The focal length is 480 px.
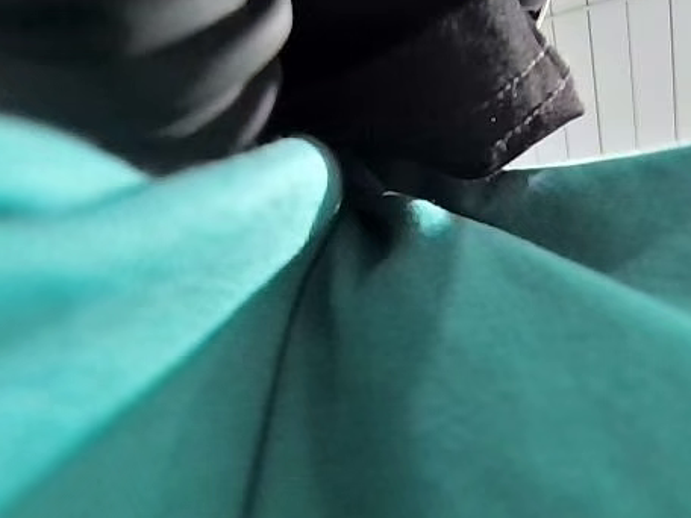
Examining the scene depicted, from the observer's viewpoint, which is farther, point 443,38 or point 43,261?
point 443,38

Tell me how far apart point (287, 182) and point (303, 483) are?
0.120ft

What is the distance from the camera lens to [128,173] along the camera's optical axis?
0.06 meters

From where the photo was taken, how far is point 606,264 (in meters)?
0.07

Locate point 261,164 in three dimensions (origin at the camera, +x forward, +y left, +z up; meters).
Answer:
(0.063, 0.011, 0.012)

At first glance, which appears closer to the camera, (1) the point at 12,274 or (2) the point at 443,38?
(1) the point at 12,274

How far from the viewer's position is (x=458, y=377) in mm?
53

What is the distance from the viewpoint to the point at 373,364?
0.187 feet

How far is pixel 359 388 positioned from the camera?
2.19 inches

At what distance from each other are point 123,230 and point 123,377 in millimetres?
15

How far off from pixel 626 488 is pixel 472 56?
63 mm

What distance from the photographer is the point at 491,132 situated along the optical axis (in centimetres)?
7.9

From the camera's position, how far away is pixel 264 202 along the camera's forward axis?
0.06 metres

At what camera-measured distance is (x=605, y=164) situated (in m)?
0.07

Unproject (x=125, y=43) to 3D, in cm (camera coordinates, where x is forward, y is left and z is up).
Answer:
(5.7, 2.6, 2.5)

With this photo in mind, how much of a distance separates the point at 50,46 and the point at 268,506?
0.183ft

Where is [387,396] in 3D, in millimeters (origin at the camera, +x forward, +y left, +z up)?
(54, -5, -16)

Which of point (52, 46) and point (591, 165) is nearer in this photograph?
point (52, 46)

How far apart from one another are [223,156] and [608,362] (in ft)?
0.19

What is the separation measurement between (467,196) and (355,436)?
4.7 centimetres

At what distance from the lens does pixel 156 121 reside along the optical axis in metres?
0.06
